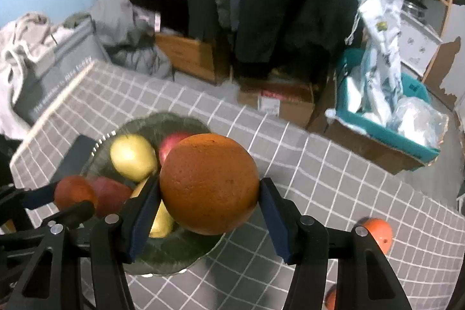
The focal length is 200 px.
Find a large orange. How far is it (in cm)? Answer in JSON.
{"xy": [209, 176], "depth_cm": 9.8}
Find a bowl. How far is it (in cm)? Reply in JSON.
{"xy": [168, 255], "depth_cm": 23.2}
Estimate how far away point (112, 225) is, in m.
0.07
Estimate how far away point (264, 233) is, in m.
0.22
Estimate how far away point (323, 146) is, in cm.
27.1
